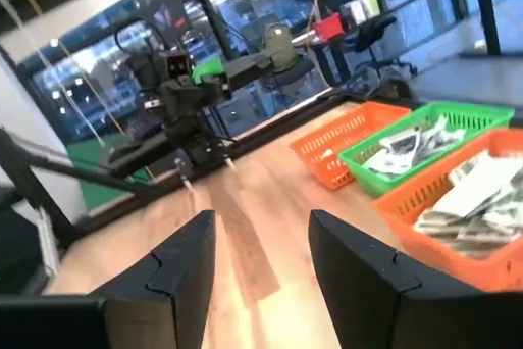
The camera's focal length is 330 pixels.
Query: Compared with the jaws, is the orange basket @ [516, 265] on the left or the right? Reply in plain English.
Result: Measured against the claw, the orange basket @ [516, 265] lies right.
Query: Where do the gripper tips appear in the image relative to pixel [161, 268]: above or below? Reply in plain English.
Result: In the image, the gripper tips are above pixel [161, 268].
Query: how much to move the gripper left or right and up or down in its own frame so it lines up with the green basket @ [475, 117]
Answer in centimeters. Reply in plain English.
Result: The alignment correction needed for the green basket @ [475, 117] in the tool frame is 25.9 centimeters to the right and 2.4 centimeters down.
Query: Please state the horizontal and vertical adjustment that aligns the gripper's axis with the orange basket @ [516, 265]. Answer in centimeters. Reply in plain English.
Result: Aligning the claw with the orange basket @ [516, 265] in the gripper frame takes 17.2 centimeters to the right and 8.1 centimeters down.
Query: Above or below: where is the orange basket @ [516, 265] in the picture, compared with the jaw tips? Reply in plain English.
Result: In the picture, the orange basket @ [516, 265] is below the jaw tips.
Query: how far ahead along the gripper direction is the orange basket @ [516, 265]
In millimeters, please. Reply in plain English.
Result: The orange basket @ [516, 265] lies ahead of the gripper tips, along the gripper axis, by 81 millimeters.
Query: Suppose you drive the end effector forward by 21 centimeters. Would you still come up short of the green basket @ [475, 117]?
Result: yes
